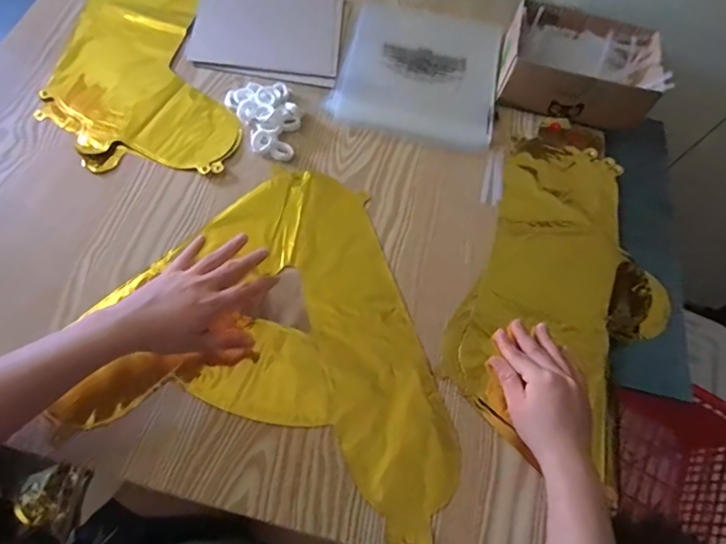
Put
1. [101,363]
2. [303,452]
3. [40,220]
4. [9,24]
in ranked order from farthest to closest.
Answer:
[9,24]
[40,220]
[303,452]
[101,363]

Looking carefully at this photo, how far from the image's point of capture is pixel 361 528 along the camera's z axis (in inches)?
15.34

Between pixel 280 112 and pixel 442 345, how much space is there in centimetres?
34.1

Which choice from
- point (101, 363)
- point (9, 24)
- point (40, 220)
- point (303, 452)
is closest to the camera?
point (101, 363)

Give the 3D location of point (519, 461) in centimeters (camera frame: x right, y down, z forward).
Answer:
(14.4, 17.6, 43.3)

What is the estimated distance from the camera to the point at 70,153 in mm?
514

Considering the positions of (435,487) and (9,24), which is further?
(9,24)

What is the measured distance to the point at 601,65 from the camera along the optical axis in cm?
63.5

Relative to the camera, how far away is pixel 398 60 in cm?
64.5

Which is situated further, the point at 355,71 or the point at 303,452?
the point at 355,71

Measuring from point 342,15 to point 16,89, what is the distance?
445mm

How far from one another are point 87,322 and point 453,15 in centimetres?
66.4

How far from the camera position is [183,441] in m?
0.402

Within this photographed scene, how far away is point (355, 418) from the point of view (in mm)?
430

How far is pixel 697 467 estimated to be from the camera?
32.46 inches

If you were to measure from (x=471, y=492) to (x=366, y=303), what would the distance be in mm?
200

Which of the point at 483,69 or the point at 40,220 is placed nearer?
the point at 40,220

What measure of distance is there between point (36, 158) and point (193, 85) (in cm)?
20.9

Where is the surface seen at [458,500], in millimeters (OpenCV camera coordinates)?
(84, 204, 413)

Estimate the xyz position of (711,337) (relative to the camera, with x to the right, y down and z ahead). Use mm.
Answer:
(704, 134, 976)

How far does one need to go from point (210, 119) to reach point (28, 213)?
233 millimetres

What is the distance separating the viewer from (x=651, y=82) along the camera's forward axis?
0.596 m

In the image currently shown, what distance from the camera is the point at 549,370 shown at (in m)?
0.426
